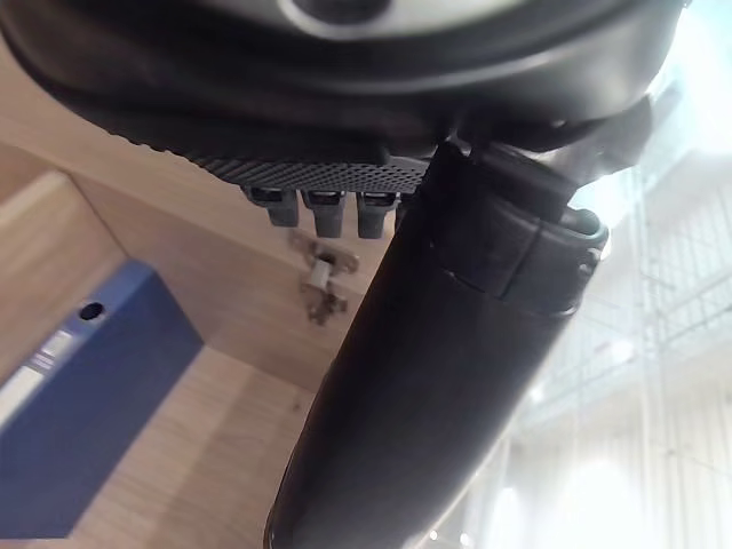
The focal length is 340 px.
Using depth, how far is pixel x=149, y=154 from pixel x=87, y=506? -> About 507 mm
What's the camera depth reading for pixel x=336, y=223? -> About 169 mm
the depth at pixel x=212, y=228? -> About 308 mm
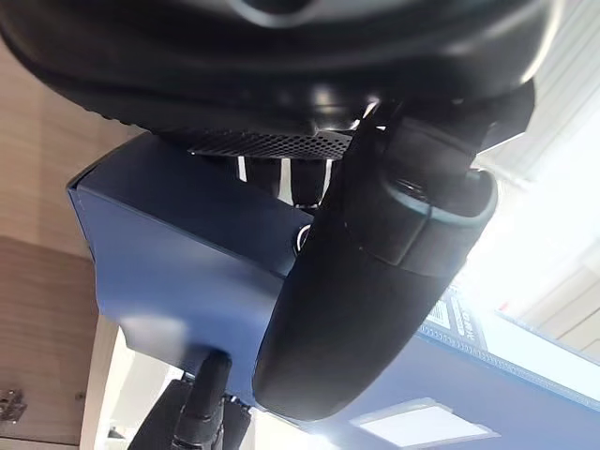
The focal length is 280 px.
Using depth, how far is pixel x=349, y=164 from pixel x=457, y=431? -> About 200 mm
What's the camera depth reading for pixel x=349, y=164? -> About 50 mm
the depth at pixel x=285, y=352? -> About 62 mm
